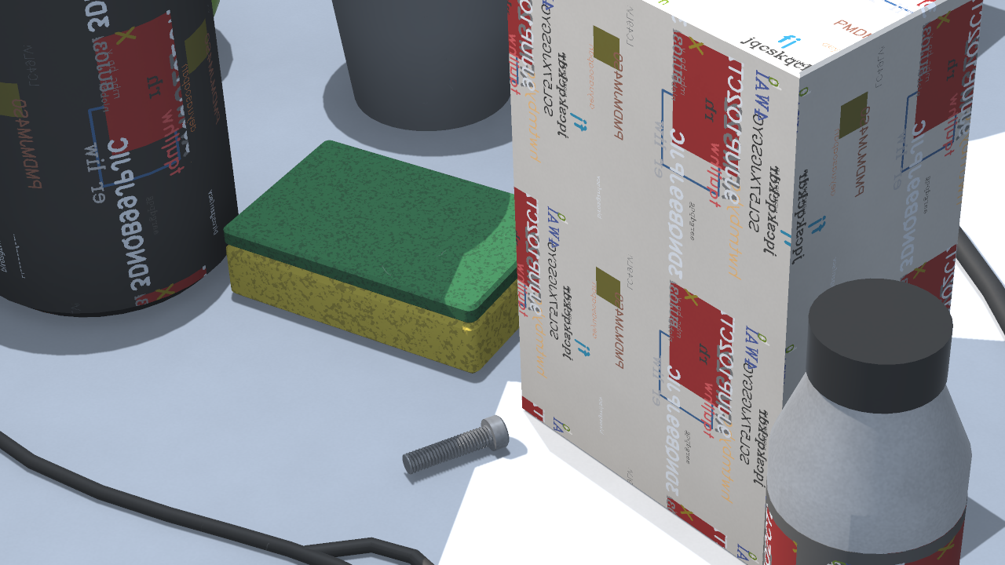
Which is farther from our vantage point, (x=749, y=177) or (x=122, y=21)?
(x=122, y=21)

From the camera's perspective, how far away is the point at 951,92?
51.6 centimetres

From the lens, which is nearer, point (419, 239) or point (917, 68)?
point (917, 68)

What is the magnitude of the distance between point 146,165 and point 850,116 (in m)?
0.228

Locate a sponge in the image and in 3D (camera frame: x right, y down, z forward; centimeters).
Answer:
[384, 254], at (-3.4, -0.8, 64.1)

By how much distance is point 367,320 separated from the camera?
0.643 meters

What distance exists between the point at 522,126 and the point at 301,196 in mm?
125

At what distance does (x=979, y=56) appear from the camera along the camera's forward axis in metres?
0.769

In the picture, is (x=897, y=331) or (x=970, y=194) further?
(x=970, y=194)

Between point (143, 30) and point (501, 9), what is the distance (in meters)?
0.150

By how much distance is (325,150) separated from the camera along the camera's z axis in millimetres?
688

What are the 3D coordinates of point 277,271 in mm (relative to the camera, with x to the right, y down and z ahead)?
(-66, -3, 651)

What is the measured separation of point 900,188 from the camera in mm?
520

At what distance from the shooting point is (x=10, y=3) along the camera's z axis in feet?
1.947

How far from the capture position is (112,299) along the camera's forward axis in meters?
0.653

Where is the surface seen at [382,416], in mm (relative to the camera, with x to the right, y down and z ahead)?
(-34, 38, 621)

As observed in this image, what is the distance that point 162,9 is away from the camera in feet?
2.009

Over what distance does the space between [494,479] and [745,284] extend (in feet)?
0.369
